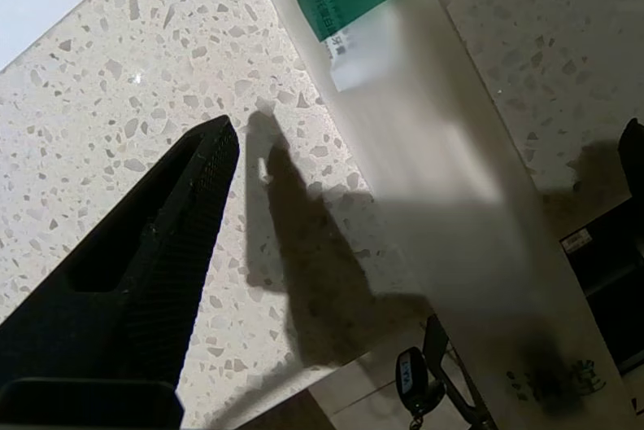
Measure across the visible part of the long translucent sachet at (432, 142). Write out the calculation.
Physical size: about 4.0 cm
Edge pixels: (363, 177), (498, 109)
Size in the image = sqrt((498 - 363)^2 + (177 - 109)^2) = 151 px
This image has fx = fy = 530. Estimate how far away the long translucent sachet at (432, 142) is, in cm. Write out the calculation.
Depth = focal length * physical size / size in the image = 530 * 4.0 / 151 = 14.0 cm
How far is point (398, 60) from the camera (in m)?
0.129
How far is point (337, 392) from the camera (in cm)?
112.6
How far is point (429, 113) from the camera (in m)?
0.131
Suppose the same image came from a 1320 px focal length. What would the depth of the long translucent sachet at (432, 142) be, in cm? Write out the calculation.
Depth = focal length * physical size / size in the image = 1320 * 4.0 / 151 = 35.0 cm
